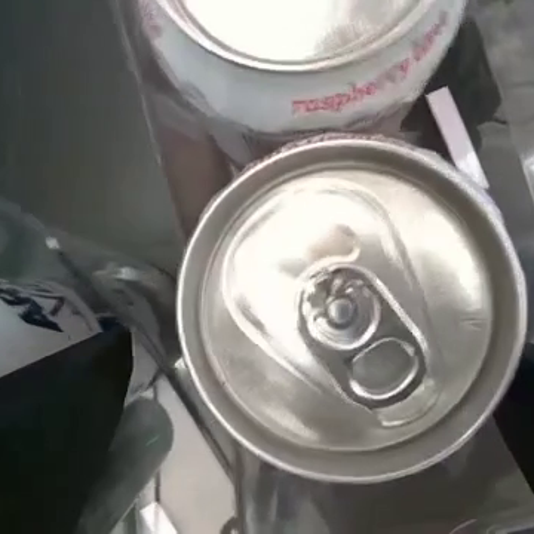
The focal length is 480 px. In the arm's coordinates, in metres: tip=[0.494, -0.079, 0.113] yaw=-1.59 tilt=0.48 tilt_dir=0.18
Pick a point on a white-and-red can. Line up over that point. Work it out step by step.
White-and-red can: at (350, 309)
Spot straight below the gripper: (307, 356)
Offset right in the picture ≈ 0.009 m
Offset up in the picture ≈ 0.010 m
Picture right, in the arm's axes = (cos(yaw), sin(yaw)) = (cos(-1.59), sin(-1.59)) = (-0.019, -1.000)
Picture up, in the arm's axes = (-sin(yaw), cos(yaw)) = (1.000, -0.019)
Move = offset right × picture right + offset up × picture up = 0.009 × (-0.019, -1.000) + 0.010 × (1.000, -0.019) = (0.010, -0.009) m
Goal = tip + move = (0.494, -0.079) + (0.010, -0.009) = (0.504, -0.088) m
Distance to move = √(0.010² + (-0.009)²) = 0.013 m
Lined up before the move (within 0.02 m)? 0.013 < 0.02, so yes
